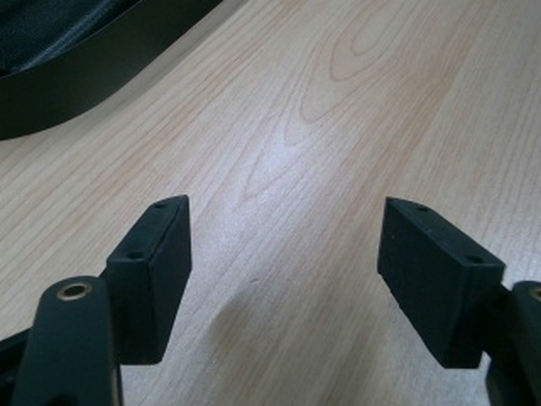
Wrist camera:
1. Camera-to-point (0, 115) range?
A. 26.0cm
B. 15.6cm
C. 43.2cm
B
2. Point (215, 107) vs point (497, 144), which is nearer the lens?
A. point (497, 144)
B. point (215, 107)
A
3. Which one is deeper in the image, point (46, 56) or point (459, 210)?
A. point (46, 56)
B. point (459, 210)
A
4. Distance from point (497, 144) to point (215, 107)?
A. 20.9cm
B. 3.8cm
C. 6.7cm
D. 11.9cm
D
5. How far from point (0, 115) is point (46, 56)?
A. 1.8cm
B. 0.9cm
C. 3.5cm
C
6. Given 7cm, is point (220, 339) nearer the camera than that?
A. No
B. Yes
A
7. What's the distance to point (38, 78) from the camera position?
A. 15.1cm
B. 25.3cm
A
